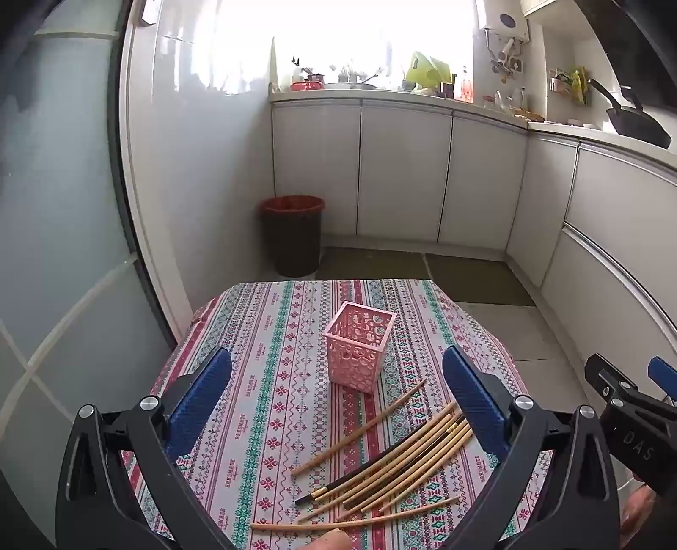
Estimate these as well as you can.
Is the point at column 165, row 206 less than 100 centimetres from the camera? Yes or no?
Yes.
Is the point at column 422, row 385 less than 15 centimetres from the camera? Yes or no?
No.
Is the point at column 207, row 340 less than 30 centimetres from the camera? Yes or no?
No.
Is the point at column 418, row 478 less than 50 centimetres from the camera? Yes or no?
Yes.
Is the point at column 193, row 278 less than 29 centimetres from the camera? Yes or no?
No.
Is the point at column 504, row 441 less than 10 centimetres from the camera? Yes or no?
Yes.
